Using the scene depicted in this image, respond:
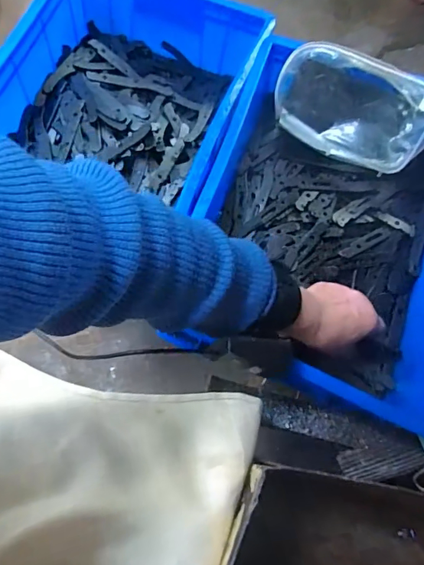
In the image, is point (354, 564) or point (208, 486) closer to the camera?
point (208, 486)

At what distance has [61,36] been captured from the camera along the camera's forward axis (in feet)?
2.028

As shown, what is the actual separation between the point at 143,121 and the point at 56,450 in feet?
1.446

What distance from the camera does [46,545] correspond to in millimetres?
303

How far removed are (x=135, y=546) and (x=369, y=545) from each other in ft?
0.958

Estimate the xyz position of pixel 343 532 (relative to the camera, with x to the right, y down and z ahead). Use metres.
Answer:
(0.140, 0.267, 0.480)

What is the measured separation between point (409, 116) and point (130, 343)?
896mm

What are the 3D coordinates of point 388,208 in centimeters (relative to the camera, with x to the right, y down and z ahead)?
(23.4, -9.8, 59.0)

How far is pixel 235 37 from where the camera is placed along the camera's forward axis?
643mm

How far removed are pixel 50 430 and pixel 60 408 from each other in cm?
2.6

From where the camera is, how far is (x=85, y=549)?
12.12 inches

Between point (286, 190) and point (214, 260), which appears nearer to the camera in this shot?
point (214, 260)

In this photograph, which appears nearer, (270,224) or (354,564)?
(354,564)

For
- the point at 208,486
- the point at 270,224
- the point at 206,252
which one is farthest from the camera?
the point at 270,224

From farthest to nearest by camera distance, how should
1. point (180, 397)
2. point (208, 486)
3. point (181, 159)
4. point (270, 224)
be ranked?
point (181, 159) > point (270, 224) > point (180, 397) > point (208, 486)

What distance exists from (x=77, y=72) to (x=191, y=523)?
590mm

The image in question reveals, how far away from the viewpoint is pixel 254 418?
1.325ft

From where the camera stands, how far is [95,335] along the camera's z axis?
3.987 feet

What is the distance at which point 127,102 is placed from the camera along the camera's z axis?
2.025 feet

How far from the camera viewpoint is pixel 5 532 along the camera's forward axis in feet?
0.980

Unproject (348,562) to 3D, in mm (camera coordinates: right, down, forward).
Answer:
(143, 294, 472)

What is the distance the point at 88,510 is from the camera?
31.2cm

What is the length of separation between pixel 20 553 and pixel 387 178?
57.4 cm
